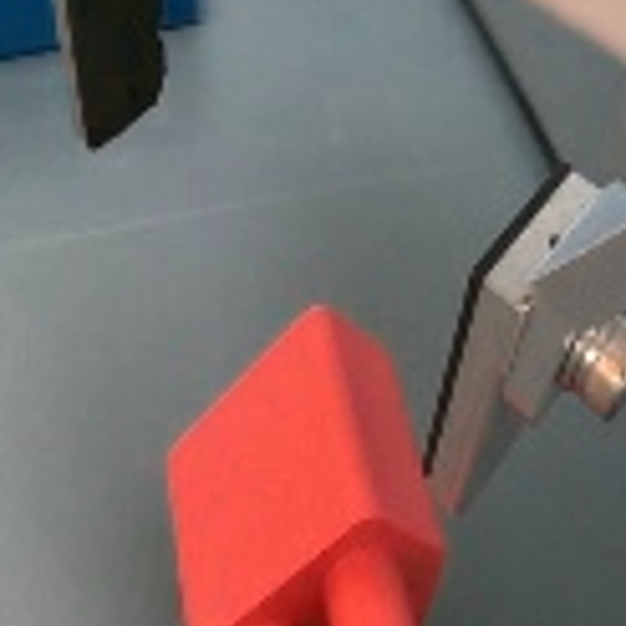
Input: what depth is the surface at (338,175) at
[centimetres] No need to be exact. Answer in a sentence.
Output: That's 29 cm.
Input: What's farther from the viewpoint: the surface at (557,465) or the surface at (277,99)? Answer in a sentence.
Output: The surface at (277,99) is the more distant one.
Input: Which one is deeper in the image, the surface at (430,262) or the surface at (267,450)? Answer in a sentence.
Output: I'd go with the surface at (430,262).
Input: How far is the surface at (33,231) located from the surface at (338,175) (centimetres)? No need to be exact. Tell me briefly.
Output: Roughly 11 cm in a straight line.
